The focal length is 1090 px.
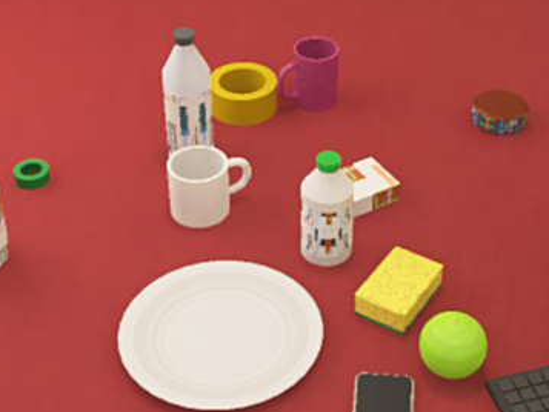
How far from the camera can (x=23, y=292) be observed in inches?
56.34

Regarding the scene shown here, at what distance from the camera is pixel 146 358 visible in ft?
4.347

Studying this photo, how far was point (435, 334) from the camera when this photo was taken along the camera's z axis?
1274 mm

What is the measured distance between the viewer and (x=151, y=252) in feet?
4.879

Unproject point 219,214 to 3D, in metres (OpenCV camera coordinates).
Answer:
(-0.076, 0.011, 1.526)

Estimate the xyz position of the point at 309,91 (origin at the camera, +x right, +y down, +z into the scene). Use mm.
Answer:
(56, -180, 1717)

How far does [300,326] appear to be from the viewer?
1.362m

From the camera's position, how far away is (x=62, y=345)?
1360 mm

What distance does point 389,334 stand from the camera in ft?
4.479

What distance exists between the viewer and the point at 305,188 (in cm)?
141.2

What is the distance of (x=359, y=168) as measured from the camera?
1.577m

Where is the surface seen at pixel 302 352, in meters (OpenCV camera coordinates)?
(0.034, 0.176, 1.326)
